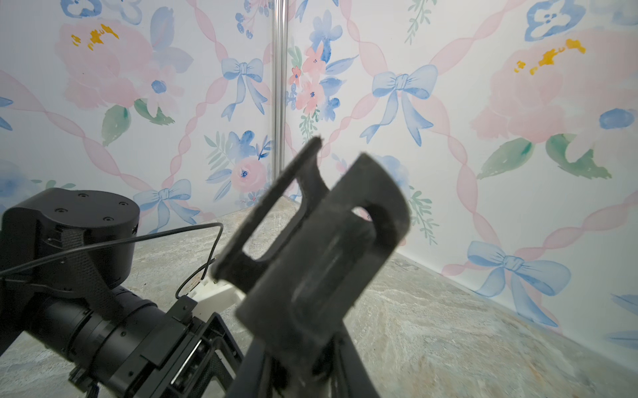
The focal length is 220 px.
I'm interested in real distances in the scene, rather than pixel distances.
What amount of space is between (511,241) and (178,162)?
780mm

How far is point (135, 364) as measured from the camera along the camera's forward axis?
144 mm

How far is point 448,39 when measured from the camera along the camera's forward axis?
0.429 m

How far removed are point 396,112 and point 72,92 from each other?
668 millimetres

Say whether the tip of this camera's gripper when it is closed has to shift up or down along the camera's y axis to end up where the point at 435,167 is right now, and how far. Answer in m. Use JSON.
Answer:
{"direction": "up", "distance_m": 0.117}

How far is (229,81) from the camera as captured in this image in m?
0.638

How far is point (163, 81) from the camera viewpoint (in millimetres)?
524

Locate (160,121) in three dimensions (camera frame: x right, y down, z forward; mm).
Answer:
(-351, -178, 544)

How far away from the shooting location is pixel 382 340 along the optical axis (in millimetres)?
358

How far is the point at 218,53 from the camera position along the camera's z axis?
1.954ft

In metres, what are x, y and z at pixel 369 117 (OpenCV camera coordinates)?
(0.166, -0.198, 0.576)

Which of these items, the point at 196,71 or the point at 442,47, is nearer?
the point at 442,47

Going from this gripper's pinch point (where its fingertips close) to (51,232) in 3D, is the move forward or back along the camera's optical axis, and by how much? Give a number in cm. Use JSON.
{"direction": "forward", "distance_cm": 4.9}

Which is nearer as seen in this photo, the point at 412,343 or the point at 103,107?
the point at 412,343

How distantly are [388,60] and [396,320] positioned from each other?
515mm

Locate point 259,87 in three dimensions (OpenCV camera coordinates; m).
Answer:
(-0.147, -0.334, 0.711)

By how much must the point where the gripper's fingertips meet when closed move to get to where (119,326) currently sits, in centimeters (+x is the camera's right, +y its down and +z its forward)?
(-14.4, 4.1, 7.7)

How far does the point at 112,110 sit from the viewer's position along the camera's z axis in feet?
1.553

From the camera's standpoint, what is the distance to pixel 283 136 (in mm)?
804

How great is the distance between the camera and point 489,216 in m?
0.449

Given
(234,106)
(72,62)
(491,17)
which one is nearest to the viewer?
(491,17)

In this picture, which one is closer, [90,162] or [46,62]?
[46,62]

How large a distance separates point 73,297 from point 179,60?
54.7cm

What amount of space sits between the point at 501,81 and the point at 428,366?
1.511ft

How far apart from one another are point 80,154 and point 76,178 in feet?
0.159

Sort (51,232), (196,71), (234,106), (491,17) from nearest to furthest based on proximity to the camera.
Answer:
(51,232)
(491,17)
(196,71)
(234,106)

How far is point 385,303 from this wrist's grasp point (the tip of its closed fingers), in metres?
0.389
